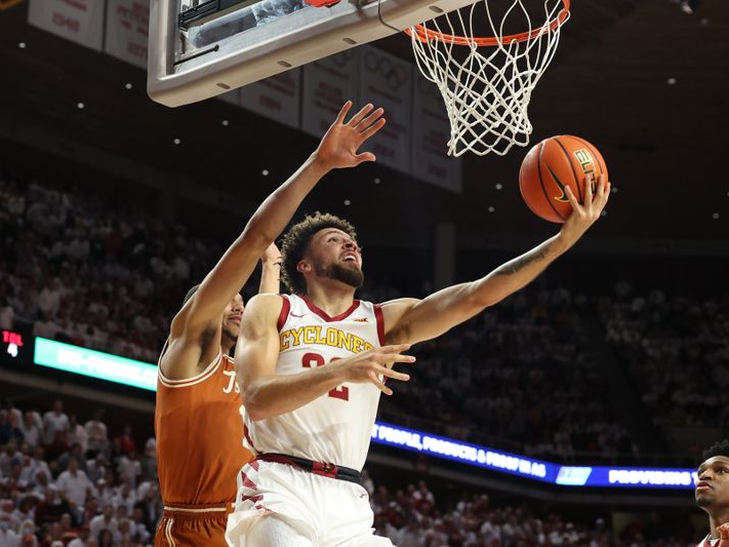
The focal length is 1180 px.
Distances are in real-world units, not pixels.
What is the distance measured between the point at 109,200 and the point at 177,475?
16250 mm

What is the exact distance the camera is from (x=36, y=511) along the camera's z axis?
1149 cm

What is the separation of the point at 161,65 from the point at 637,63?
12750mm

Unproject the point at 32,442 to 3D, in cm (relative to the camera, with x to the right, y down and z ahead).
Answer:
(-365, 186, 1291)

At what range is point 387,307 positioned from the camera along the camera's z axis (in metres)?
4.43

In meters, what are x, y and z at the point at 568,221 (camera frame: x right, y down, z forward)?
(0.72, -0.18, 4.14)

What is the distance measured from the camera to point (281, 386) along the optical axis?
378 centimetres

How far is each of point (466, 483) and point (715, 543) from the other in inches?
604

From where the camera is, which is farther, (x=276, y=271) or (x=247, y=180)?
(x=247, y=180)

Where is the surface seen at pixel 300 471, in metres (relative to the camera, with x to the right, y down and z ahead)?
(-0.22, 0.67, 3.99)

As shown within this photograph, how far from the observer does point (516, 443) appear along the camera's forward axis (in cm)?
2017

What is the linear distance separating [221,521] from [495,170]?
16.3 m

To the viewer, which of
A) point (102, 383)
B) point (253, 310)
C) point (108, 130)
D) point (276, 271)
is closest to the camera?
point (253, 310)

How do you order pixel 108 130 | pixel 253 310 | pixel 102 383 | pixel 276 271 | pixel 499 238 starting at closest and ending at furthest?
pixel 253 310
pixel 276 271
pixel 102 383
pixel 108 130
pixel 499 238

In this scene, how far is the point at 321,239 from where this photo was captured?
14.6ft

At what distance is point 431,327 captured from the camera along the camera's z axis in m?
4.34

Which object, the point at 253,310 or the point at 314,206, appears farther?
the point at 314,206

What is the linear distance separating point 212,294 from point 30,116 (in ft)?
54.7

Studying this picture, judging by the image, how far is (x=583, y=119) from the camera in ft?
61.6

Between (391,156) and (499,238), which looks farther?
(499,238)

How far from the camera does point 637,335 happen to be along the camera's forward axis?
2301cm

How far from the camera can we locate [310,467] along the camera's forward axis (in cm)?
399

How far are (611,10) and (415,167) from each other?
4.10 m
